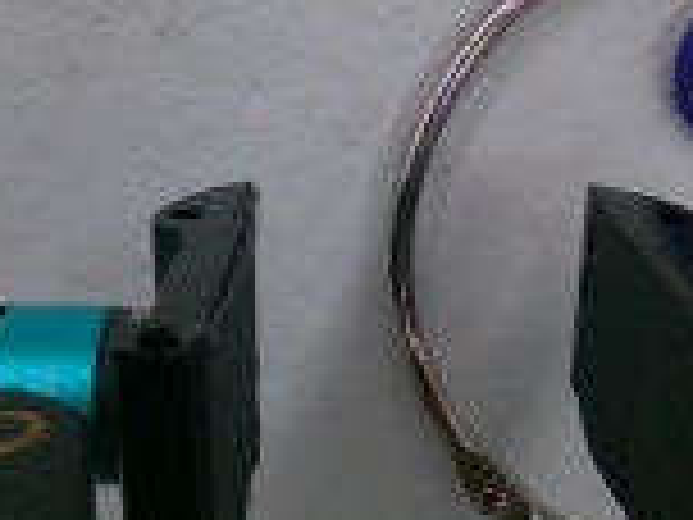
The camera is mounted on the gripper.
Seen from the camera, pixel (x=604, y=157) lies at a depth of twelve centimetres.
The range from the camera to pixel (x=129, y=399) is seven centimetres.
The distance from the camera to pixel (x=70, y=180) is twelve centimetres.
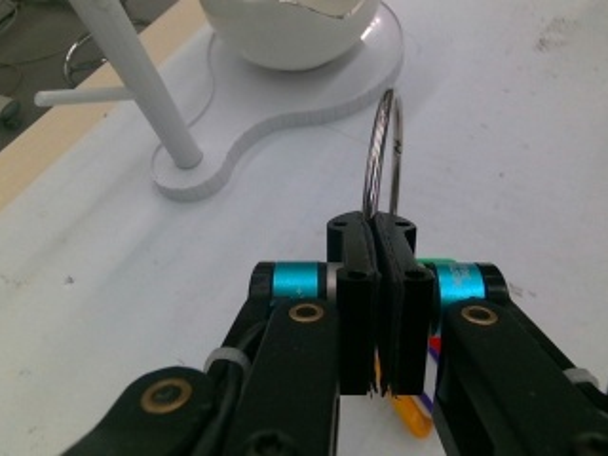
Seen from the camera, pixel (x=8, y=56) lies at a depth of one hundred fifty-four centimetres.
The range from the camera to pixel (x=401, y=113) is thirty-one centimetres.
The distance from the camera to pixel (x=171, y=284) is twenty-seven centimetres.
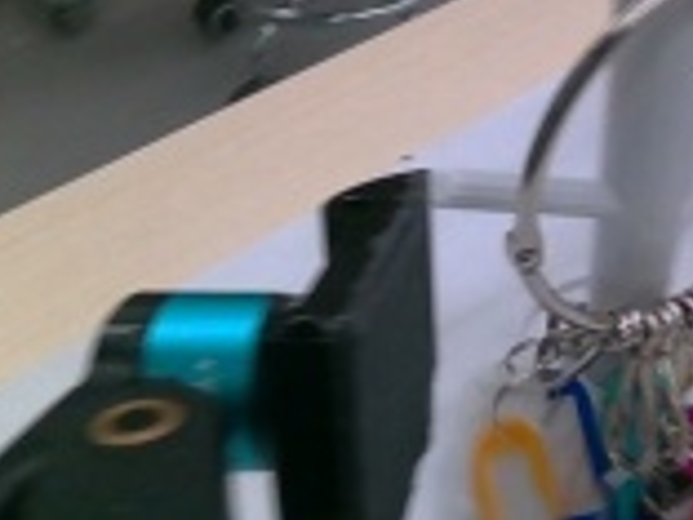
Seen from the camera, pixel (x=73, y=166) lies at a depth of one hundred thirty-one centimetres.
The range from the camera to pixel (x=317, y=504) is eight centimetres.
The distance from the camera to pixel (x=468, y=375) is twenty-seven centimetres.
